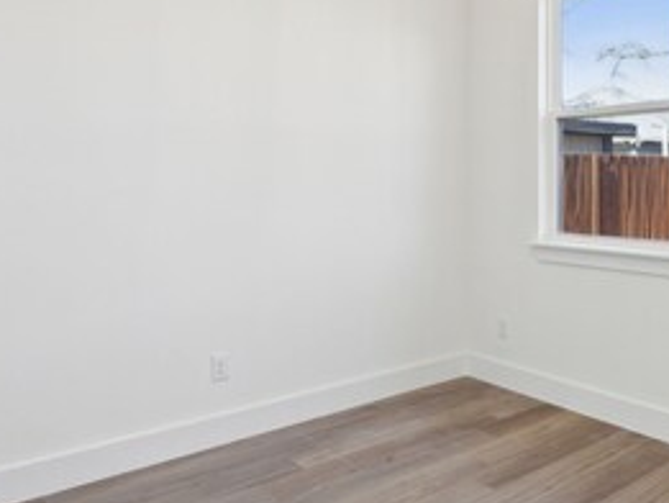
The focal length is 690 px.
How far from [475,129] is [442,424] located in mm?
1778

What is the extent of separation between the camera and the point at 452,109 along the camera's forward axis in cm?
417

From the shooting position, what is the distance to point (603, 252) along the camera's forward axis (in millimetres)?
3352

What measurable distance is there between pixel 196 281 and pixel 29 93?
1.03 meters

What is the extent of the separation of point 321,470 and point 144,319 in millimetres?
1027

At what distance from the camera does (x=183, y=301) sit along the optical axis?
3.45 m

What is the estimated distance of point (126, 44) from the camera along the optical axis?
322 centimetres

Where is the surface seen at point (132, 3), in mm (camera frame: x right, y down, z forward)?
(-832, -1083, 3214)

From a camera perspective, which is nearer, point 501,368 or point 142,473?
point 142,473

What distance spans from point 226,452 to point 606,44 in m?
2.76

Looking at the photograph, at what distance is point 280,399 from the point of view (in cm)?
372

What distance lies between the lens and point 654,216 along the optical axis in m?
3.18

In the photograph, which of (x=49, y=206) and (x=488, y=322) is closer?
(x=49, y=206)

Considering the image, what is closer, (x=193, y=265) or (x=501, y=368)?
(x=193, y=265)

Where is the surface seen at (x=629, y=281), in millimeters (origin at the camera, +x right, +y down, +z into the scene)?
(1472, 152, 3241)

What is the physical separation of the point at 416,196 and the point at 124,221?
1.59 m

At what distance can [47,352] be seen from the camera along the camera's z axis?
126 inches

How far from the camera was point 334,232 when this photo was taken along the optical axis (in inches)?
151

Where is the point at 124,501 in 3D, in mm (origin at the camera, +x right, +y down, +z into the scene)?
(-770, 968, 3086)

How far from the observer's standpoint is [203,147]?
3437 mm

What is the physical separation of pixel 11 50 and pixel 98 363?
4.30ft
